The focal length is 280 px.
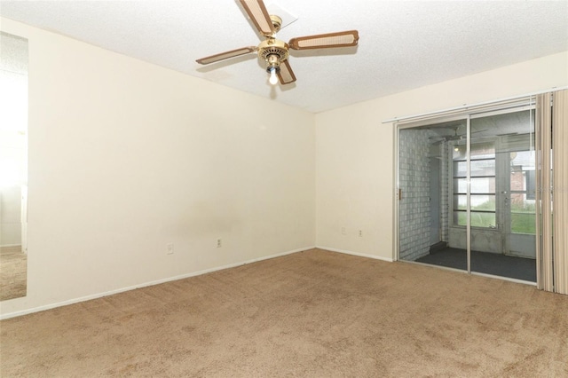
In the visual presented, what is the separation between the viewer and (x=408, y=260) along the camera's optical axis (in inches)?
178

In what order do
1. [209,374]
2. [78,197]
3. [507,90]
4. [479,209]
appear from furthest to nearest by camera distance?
[479,209] → [507,90] → [78,197] → [209,374]

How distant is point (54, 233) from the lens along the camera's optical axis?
2764 mm

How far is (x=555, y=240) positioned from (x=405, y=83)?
261 cm

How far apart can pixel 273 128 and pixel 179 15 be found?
2528mm

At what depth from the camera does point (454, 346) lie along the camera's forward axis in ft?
6.71

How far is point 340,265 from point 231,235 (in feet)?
5.68

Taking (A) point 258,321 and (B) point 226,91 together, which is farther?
(B) point 226,91

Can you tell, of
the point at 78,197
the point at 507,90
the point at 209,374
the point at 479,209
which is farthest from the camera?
the point at 479,209

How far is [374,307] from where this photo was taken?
2734mm

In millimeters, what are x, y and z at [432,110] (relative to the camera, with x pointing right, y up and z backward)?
(2168, 1145, -4051)

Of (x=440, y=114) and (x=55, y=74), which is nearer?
(x=55, y=74)

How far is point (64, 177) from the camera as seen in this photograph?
2.83 m

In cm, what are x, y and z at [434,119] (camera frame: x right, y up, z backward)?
(222, 103, -410)

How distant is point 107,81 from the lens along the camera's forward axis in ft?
10.1

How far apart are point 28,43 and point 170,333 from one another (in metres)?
2.99

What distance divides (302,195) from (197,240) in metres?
2.23

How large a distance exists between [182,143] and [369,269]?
317 cm

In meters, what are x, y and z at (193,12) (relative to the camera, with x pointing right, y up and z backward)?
(-0.79, 1.54, -2.43)

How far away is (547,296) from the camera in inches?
116

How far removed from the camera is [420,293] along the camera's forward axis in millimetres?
3102

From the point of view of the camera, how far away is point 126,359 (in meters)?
1.92

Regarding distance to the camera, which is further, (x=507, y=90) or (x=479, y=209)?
(x=479, y=209)
